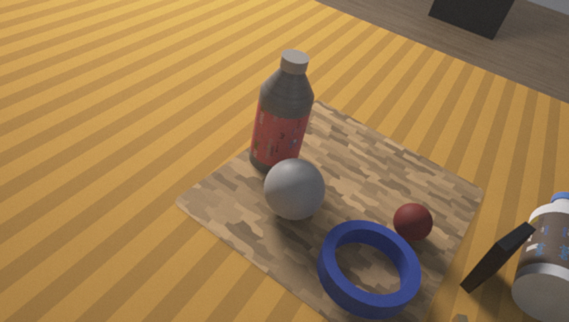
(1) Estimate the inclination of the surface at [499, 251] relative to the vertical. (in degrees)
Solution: 1°
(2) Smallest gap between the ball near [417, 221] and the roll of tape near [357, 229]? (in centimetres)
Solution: 1 cm
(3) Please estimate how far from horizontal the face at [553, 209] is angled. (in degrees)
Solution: 42°
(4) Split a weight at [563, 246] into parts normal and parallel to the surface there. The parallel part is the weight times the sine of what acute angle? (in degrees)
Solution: 16°
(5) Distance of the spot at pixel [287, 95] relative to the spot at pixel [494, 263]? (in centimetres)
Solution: 26 cm
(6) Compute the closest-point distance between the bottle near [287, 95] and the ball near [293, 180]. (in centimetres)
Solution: 2 cm
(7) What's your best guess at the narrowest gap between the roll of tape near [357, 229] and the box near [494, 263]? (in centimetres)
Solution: 5 cm
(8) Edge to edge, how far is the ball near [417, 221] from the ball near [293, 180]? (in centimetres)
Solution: 8 cm
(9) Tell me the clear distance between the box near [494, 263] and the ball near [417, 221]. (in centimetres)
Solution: 5 cm
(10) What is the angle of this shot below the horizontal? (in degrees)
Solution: 41°
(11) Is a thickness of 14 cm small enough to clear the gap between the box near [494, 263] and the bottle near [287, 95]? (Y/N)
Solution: Y
